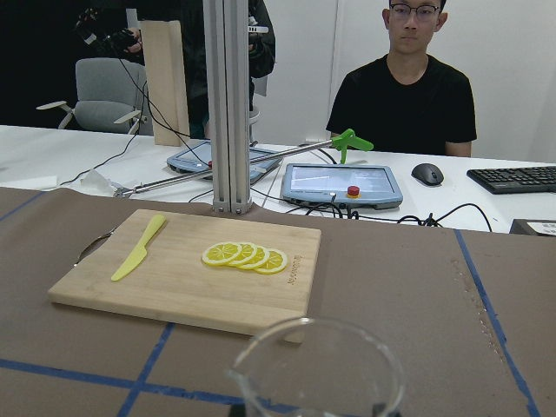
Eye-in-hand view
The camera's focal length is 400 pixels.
Q1. How far does the camera sit from the spot at pixel (368, 20)?
a) 231.2 cm b) 751.1 cm c) 507.1 cm d) 342.4 cm
A1. a

Q2. The spot at pixel (253, 349) — depth?
a) 75.2 cm b) 46.3 cm c) 28.5 cm d) 122.1 cm
A2. c

Q3. camera to the spot at pixel (393, 383) distance pls
a) 7.2 cm b) 14.2 cm c) 27.9 cm
A3. c

Q4. Pick the nearer of the spot at pixel (429, 17) and the spot at pixel (510, 28).
a) the spot at pixel (510, 28) b) the spot at pixel (429, 17)
A4. b

